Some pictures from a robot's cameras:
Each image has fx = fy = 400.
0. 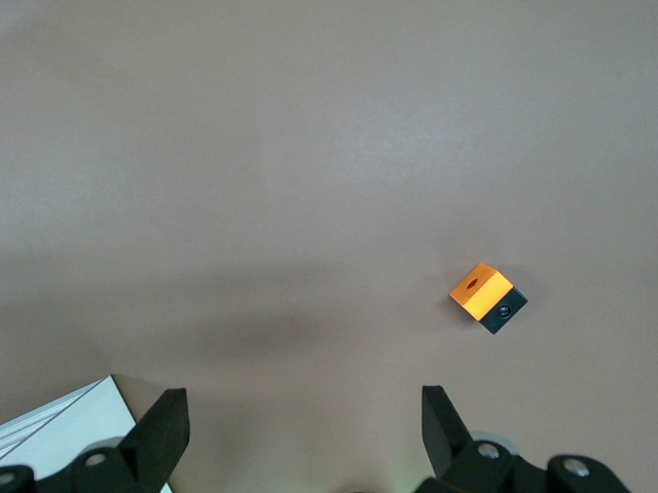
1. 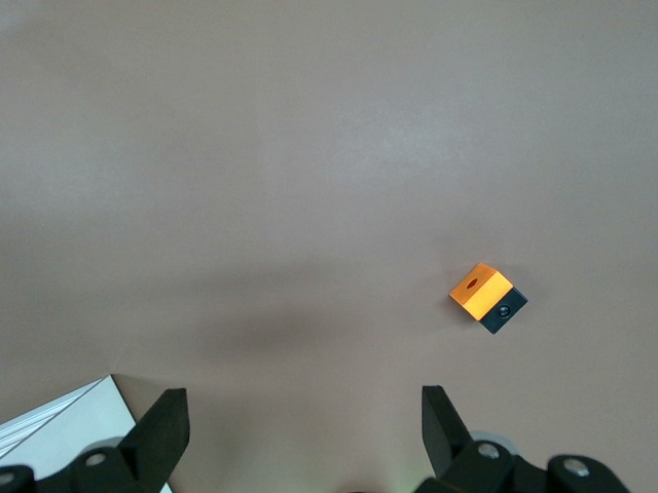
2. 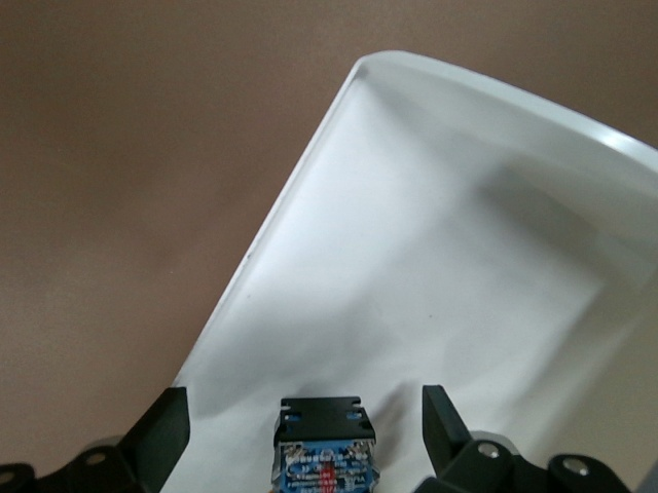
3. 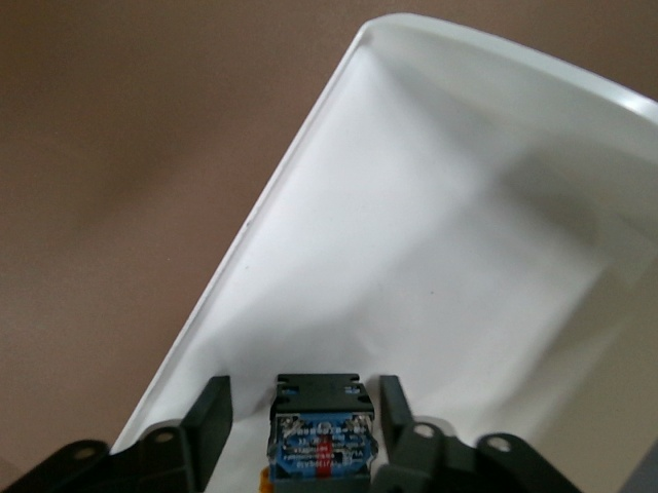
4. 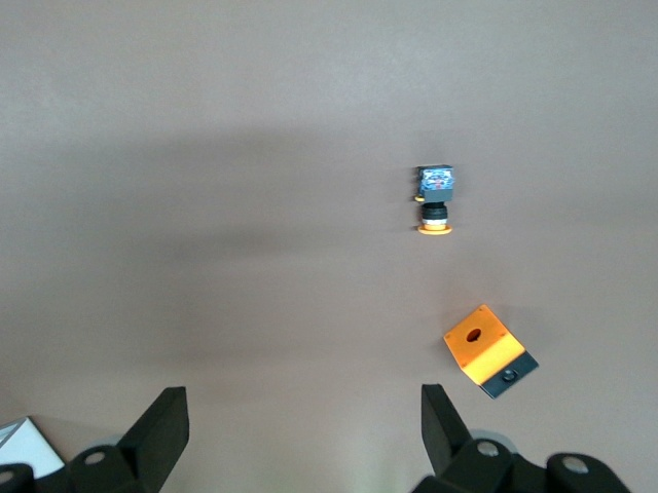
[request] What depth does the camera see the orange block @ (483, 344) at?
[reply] roughly 473 mm
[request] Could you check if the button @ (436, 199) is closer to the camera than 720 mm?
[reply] yes
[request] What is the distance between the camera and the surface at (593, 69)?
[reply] roughly 433 mm
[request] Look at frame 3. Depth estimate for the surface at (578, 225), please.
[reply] roughly 155 mm
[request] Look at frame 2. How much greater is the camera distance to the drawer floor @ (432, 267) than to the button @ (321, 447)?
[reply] roughly 23 mm
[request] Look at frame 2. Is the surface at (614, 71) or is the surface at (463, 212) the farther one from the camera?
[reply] the surface at (614, 71)
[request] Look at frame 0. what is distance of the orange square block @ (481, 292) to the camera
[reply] roughly 569 mm
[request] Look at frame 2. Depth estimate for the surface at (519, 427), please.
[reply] roughly 170 mm
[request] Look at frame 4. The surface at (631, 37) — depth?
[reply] roughly 424 mm
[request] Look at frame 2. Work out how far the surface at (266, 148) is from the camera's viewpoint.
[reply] roughly 349 mm
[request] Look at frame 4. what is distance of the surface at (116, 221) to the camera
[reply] roughly 470 mm
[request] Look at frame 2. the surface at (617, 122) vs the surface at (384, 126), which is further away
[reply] the surface at (617, 122)
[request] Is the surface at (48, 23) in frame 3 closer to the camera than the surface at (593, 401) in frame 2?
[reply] no
